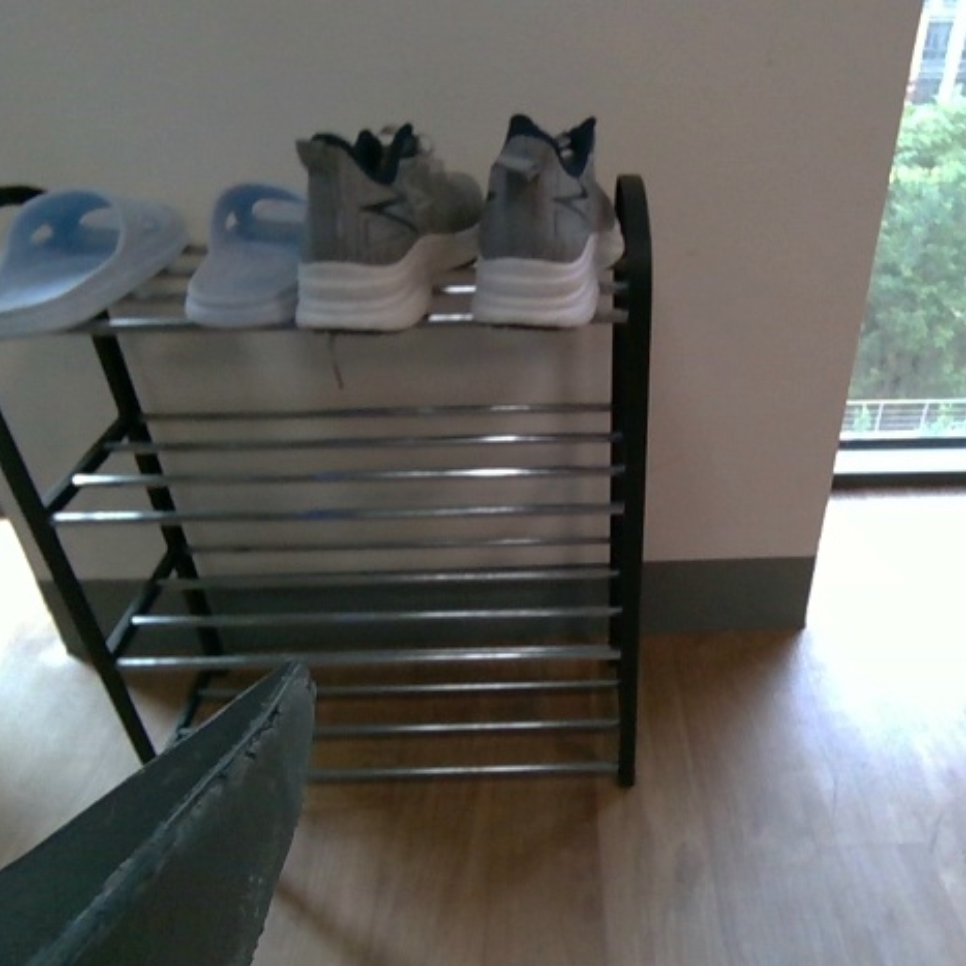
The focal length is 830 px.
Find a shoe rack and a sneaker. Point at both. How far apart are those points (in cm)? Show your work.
Shoe rack: at (491, 662), depth ≈ 102.7 cm
Sneaker: at (551, 236), depth ≈ 54.9 cm
Gap across the image ≈ 38.7 cm
Depth gap = 102.7 - 54.9 = 47.8 cm
Total distance = √(gap across the image² + depth gap²) = √(38.7² + 47.8²) = 61.5 cm
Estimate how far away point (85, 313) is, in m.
0.57
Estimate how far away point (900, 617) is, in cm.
110.7
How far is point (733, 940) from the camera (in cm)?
74.3
